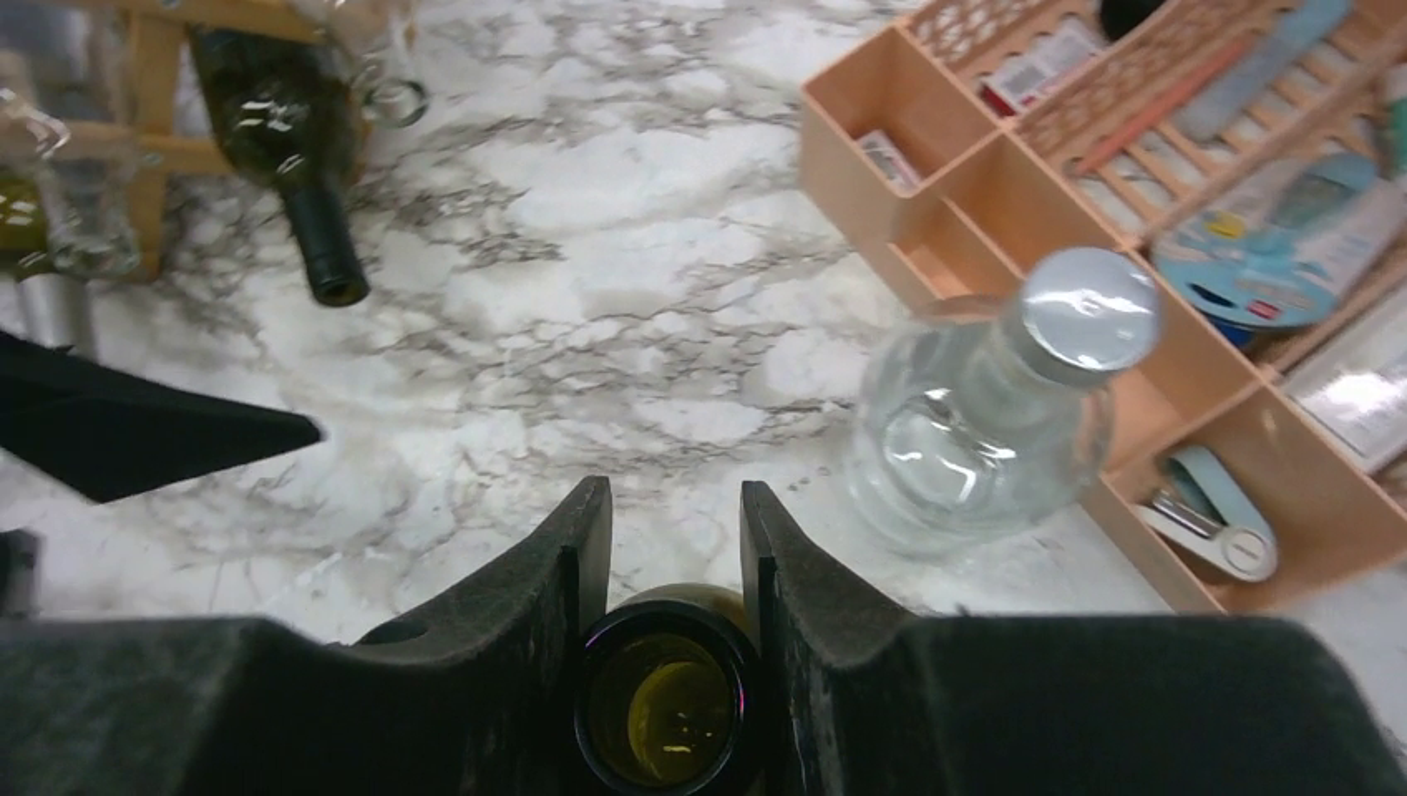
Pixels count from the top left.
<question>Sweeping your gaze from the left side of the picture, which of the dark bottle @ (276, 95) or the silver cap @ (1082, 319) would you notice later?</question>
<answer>the silver cap</answer>
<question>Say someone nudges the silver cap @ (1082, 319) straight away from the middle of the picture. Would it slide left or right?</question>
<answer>right</answer>
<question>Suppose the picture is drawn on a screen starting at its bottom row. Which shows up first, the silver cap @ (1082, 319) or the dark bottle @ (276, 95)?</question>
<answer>the silver cap</answer>
